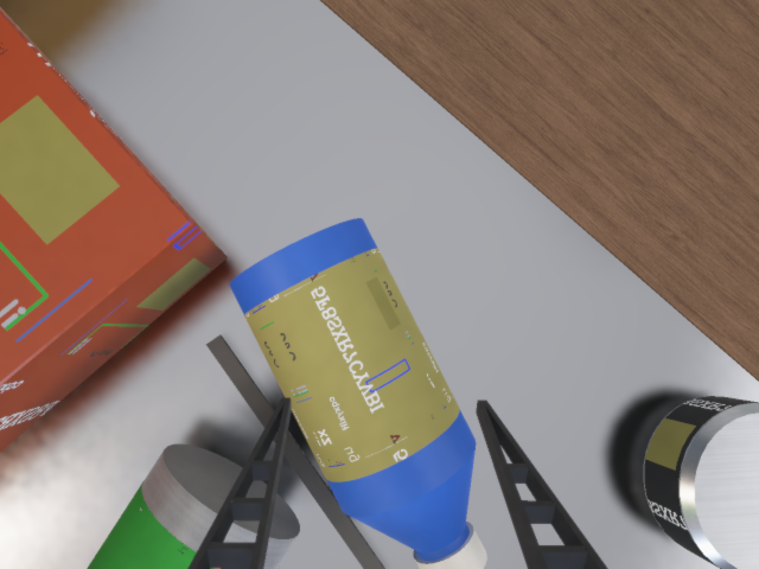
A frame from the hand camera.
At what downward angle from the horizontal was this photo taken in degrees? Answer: Around 80°.
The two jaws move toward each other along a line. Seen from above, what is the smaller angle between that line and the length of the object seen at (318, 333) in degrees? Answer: Around 62°.
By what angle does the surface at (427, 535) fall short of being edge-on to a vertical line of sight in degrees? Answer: Around 53°.
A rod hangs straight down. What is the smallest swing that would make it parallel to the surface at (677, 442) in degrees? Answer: Around 0°.
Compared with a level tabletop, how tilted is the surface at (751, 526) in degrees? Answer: Around 0°.
